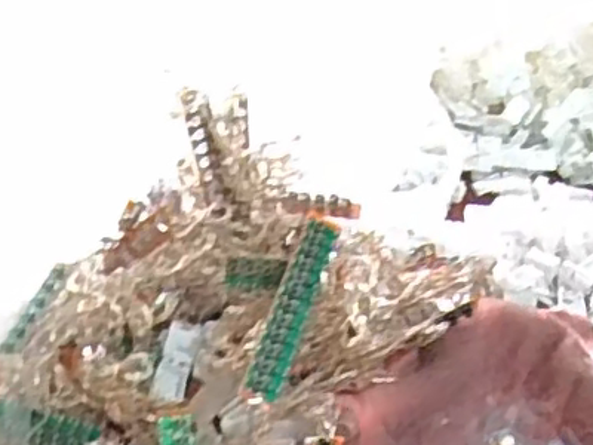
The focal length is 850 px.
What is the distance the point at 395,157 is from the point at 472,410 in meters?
0.33

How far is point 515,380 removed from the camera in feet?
1.71

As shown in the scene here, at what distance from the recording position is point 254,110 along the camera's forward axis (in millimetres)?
824

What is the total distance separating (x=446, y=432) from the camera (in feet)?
1.61

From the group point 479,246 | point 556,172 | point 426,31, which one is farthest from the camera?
point 426,31

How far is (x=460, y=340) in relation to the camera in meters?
0.50

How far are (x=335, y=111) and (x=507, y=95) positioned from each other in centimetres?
17.9

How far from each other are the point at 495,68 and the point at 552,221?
0.22 m

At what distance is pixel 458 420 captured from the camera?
492mm

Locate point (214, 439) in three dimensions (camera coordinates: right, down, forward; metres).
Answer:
(-0.048, 0.127, 0.499)

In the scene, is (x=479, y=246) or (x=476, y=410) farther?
(x=479, y=246)

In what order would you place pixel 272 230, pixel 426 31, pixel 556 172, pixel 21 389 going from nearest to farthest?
pixel 21 389 < pixel 272 230 < pixel 556 172 < pixel 426 31

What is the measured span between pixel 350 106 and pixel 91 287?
1.229ft

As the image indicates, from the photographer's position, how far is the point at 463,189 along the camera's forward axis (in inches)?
30.54

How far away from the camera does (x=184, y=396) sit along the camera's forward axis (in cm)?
51.4

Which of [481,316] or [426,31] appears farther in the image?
[426,31]

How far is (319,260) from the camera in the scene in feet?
1.62

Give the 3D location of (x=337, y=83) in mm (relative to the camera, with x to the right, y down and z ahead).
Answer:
(41, -138, 846)

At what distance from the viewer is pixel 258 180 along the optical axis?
58.6cm

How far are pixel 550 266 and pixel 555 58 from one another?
11.13 inches

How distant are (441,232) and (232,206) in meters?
0.20

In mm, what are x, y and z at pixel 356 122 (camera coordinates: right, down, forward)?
(58, -96, 817)

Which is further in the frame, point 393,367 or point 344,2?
point 344,2
